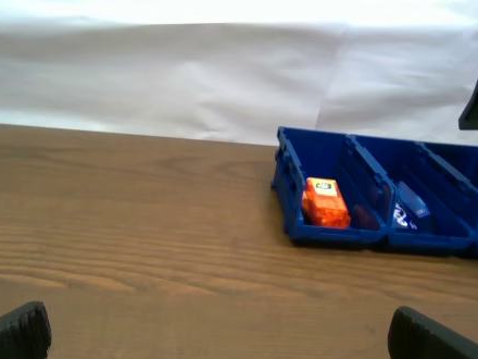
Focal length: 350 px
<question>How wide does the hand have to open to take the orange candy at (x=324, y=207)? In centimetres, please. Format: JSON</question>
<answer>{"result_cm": 4.7}</answer>
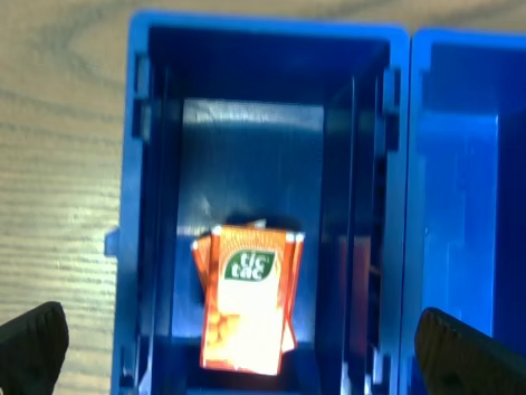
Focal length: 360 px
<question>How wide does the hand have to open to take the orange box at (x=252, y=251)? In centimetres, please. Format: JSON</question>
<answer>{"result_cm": 3.5}</answer>
